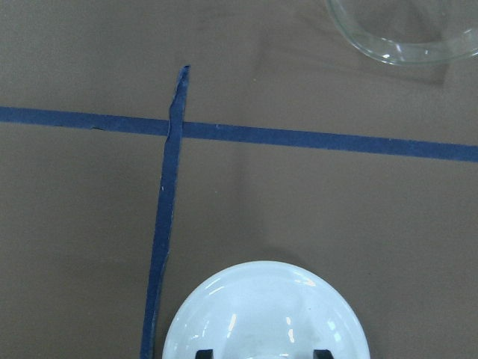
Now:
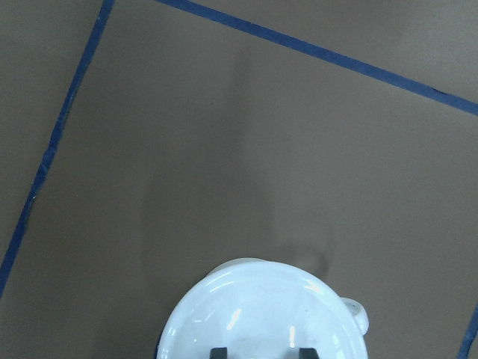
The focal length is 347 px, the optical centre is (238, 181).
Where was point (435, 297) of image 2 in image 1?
out of view
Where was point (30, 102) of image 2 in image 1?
[86, 344]
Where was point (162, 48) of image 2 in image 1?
[267, 207]
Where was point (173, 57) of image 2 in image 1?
[288, 217]
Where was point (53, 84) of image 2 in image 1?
[115, 305]
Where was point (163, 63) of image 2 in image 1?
[276, 230]
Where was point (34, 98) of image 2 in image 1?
[91, 335]
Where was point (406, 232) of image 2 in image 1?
out of view
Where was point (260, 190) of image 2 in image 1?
out of view
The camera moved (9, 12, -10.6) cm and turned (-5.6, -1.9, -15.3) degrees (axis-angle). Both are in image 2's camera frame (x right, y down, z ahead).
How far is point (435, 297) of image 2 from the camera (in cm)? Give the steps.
Same point in image 1: out of view, so can't triangulate
Depth by eye ≈ 29.6 cm
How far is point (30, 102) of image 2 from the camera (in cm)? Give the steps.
Same point in image 1: (86, 344)
Lens distortion: small
Corrected for the turn = (86, 344) rotated by (5.6, 1.9, 15.3) degrees = (73, 261)
Disparity in y = 261 − 102 = 159 px
Pixels from centre = 261 − 181 = 80 px
Depth = (focal length × move down − pixels from centre × move ahead) / disparity = (347 × 12 − 80 × (-10.6)) / 159 = (4164 − (-848)) / 159 = 5012 / 159 = 31.5 cm
